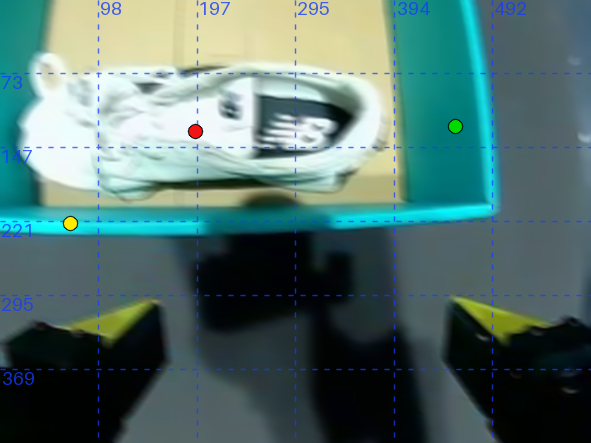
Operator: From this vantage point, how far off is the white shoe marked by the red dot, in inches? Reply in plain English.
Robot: The estimated depth of the white shoe marked by the red dot from the camera is 9.5 in.
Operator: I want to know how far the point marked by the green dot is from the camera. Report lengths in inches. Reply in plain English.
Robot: From the lens, the point marked by the green dot is about 10.6 in away.
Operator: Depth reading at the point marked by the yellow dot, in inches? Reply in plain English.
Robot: The camera is separated from the point marked by the yellow dot by 7.8 in.
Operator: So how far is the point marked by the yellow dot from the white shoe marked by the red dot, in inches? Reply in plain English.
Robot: Measured point to point, the point marked by the yellow dot and the white shoe marked by the red dot are 3.8 in apart.
